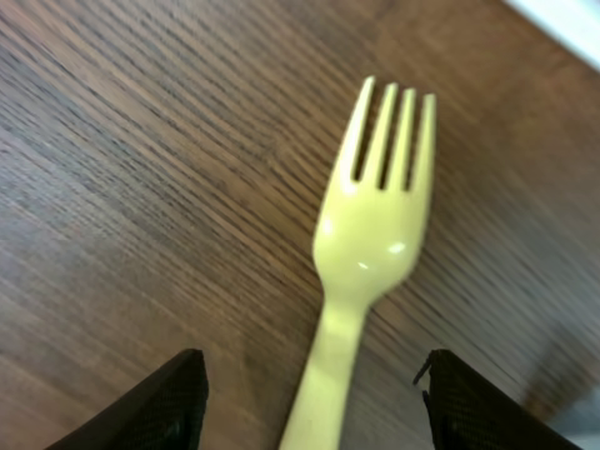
the yellow utensil located at x=371, y=220 along-axis distance ahead of gripper	22 millimeters
the yellow utensil located at x=371, y=220 lateral side relative to the gripper	right
the yellow utensil located at x=371, y=220 height off gripper centerline, wrist view	28 millimeters up
